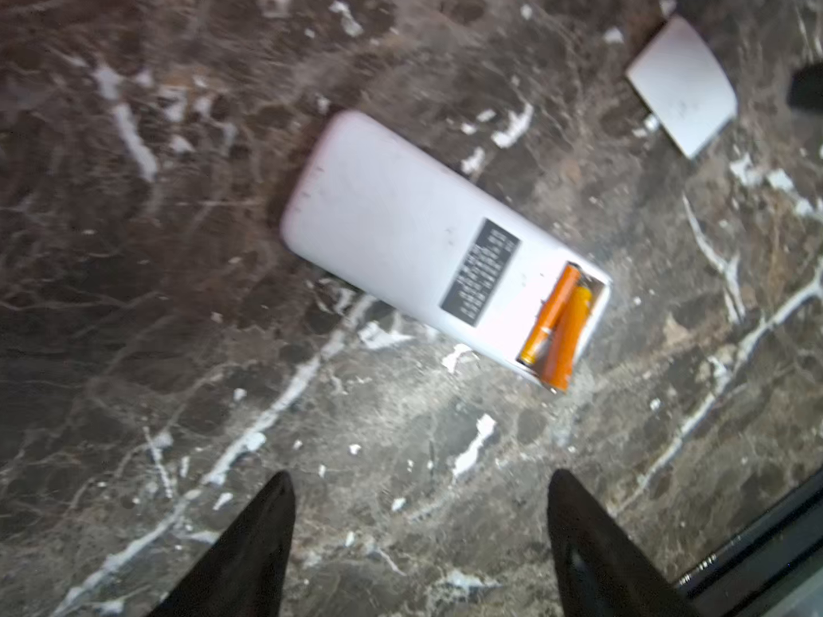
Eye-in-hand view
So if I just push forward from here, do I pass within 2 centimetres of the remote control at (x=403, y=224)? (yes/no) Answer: No.
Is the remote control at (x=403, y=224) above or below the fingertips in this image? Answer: Above.
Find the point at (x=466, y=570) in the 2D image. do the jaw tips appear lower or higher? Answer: Higher.
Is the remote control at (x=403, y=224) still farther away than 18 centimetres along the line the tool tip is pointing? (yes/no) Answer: No.
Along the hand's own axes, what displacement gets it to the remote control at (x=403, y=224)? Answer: 0.4 centimetres left; 3.8 centimetres up; 7.5 centimetres forward.
